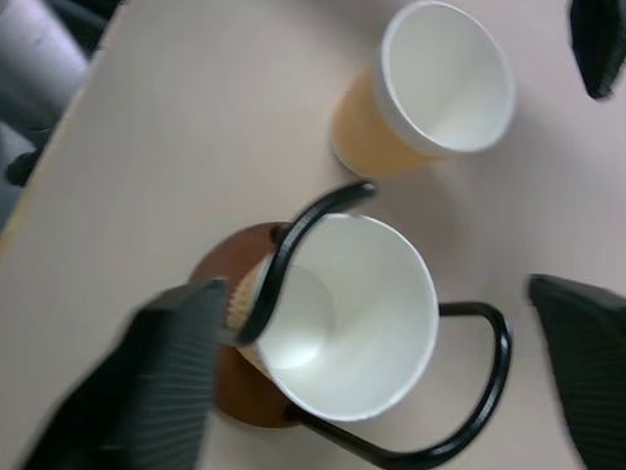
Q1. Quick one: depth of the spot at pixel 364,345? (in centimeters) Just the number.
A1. 23.0

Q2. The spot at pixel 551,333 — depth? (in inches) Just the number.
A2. 3.7

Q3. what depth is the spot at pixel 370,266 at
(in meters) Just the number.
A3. 0.221

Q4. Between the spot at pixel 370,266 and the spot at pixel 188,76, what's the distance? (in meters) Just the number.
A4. 0.140

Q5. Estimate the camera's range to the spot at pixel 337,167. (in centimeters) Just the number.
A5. 29.3

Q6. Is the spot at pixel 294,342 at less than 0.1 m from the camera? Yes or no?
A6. no

